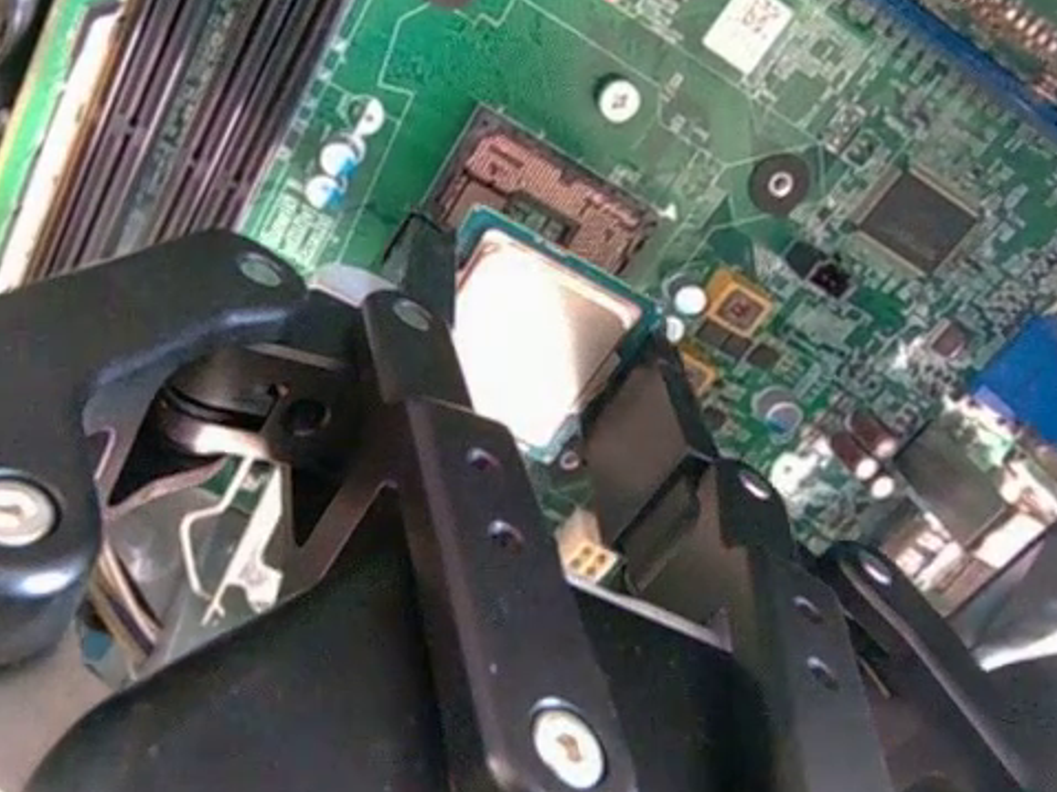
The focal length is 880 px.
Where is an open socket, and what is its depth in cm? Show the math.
Location: (528, 184)
Edge pixels: (451, 155), (627, 264)
Size in the image = sqrt((627 - 451)^2 + (264 - 155)^2) = 207 px
Actual size ≈ 4.2 cm
Distance = focal length * actual size / size in the image = 880 * 4.2 / 207 = 17.9 cm
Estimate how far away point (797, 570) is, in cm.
10.1
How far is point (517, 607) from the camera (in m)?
0.072
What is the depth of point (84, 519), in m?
0.066
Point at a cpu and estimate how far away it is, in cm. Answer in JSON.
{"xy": [539, 320], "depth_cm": 14.8}
